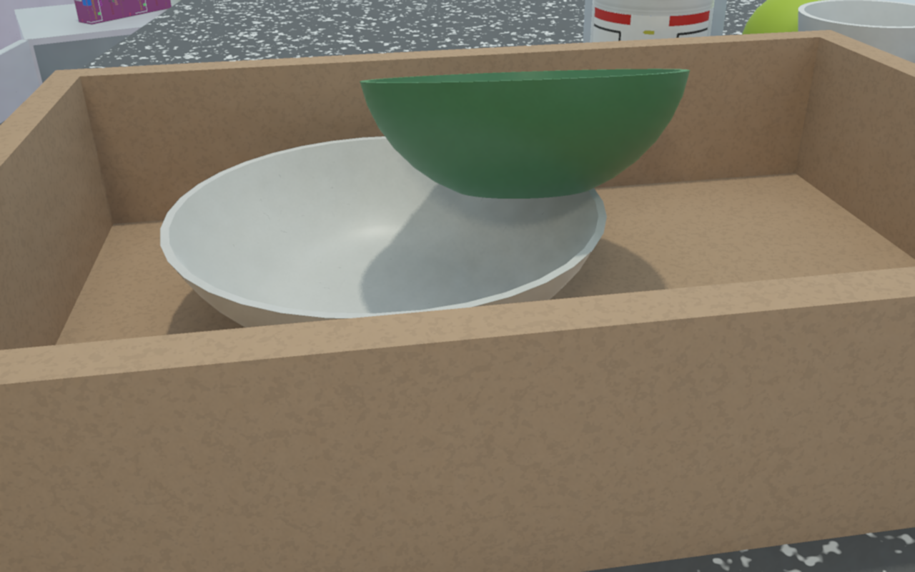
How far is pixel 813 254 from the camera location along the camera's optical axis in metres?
0.375

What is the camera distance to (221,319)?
0.333m

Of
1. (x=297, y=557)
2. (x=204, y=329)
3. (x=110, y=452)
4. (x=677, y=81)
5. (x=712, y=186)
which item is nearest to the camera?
(x=110, y=452)

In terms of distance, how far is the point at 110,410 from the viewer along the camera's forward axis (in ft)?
0.585

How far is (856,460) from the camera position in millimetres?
220

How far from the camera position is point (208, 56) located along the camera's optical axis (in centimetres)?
72.2

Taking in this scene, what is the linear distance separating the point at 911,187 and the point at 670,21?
0.469 feet

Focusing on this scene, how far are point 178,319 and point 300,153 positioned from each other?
0.310 ft

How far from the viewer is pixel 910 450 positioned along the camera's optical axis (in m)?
0.221

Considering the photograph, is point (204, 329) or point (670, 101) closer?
point (670, 101)

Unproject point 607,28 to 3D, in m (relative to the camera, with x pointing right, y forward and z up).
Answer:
(0.079, 0.449, 0.135)

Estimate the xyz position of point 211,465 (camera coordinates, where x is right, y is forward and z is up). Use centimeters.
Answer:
(-5.4, 18.9, -4.0)

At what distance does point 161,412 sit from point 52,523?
0.128 ft

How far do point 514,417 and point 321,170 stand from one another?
0.219m

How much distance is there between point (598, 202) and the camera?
1.060ft

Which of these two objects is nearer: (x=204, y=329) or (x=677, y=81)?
(x=677, y=81)

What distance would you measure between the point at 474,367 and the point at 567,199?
0.172 m

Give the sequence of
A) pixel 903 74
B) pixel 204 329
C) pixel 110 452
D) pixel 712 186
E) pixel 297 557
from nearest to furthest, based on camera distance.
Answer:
pixel 110 452 → pixel 297 557 → pixel 204 329 → pixel 903 74 → pixel 712 186

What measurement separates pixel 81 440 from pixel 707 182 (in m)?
0.353

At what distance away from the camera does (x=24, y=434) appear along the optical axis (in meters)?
0.178

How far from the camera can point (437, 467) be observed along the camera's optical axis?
19.9 cm

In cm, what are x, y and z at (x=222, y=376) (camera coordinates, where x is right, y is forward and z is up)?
(-4.9, 17.9, -1.9)
